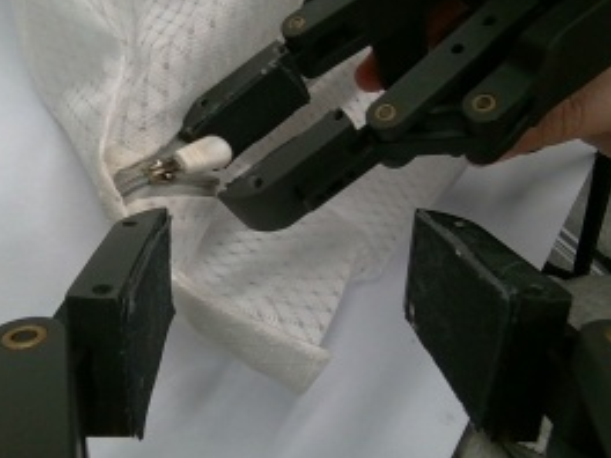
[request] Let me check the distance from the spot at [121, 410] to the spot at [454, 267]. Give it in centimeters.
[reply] 6.0 cm
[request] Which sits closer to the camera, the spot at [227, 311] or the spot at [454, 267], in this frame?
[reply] The spot at [454, 267]
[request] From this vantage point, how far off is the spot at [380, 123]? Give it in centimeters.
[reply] 13.7 cm
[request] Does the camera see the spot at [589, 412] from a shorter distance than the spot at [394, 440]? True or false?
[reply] True
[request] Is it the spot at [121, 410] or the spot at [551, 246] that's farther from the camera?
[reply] The spot at [551, 246]
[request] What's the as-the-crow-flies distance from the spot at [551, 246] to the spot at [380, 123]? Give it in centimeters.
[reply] 17.6 cm
